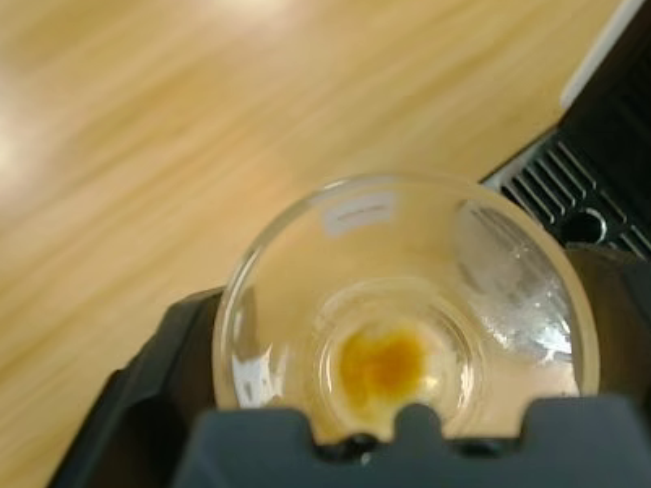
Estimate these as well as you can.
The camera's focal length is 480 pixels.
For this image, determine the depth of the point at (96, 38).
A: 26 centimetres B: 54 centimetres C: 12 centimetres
A
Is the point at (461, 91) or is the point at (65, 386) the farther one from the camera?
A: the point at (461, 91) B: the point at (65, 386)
A
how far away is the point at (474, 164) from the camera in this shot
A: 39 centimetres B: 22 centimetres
B
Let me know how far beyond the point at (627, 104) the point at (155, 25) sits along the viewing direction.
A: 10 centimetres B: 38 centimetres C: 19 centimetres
A
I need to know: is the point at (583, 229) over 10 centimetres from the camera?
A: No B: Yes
B
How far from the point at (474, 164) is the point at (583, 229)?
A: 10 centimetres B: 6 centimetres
B
